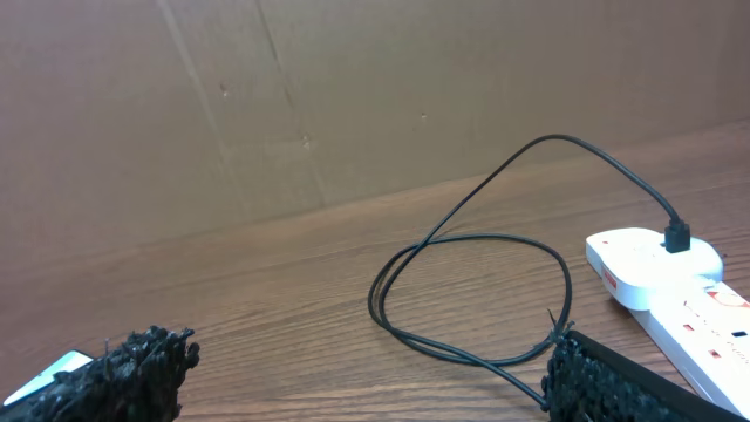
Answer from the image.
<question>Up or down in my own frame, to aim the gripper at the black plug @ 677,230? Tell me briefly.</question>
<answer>The gripper should go down.</answer>
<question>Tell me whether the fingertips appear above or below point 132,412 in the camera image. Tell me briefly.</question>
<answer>In the camera image, the fingertips are above point 132,412.</answer>
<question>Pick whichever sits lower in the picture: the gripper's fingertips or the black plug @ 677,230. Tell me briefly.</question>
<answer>In the picture, the gripper's fingertips appear lower than the black plug @ 677,230.</answer>
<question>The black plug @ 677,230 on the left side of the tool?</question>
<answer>No</answer>
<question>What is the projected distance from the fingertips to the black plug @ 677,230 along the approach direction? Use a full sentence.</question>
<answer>Only counting the approach direction, the black plug @ 677,230 is forward of the fingertip plane by 16.2 cm.</answer>
